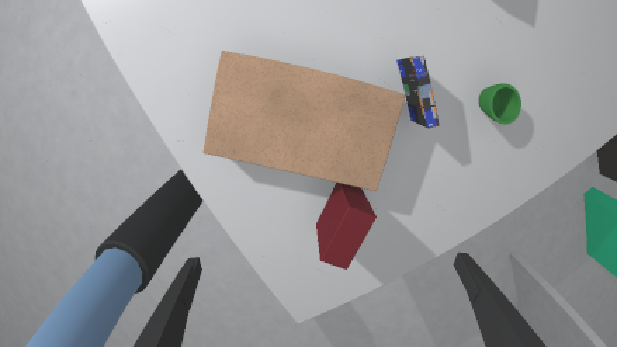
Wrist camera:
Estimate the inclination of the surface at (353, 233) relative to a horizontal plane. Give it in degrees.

About 0°.

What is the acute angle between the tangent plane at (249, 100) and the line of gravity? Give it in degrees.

About 90°.

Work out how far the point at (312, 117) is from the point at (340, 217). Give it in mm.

About 100 millimetres.

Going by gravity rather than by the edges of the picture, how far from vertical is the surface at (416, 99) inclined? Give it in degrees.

About 1°.

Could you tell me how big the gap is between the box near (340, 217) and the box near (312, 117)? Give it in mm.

About 8 millimetres.

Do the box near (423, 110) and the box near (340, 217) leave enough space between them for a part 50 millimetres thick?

Yes.

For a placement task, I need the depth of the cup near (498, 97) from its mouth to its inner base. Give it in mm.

About 34 millimetres.

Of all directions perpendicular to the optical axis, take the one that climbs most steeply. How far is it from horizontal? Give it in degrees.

About 17°.

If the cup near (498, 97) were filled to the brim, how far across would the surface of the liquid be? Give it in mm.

About 40 millimetres.

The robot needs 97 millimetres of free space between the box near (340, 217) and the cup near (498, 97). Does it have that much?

Yes.

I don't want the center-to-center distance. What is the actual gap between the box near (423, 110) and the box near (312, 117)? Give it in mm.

About 14 millimetres.

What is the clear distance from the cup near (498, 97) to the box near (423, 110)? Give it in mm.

About 74 millimetres.

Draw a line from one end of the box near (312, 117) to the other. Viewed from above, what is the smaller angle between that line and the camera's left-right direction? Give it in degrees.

About 14°.

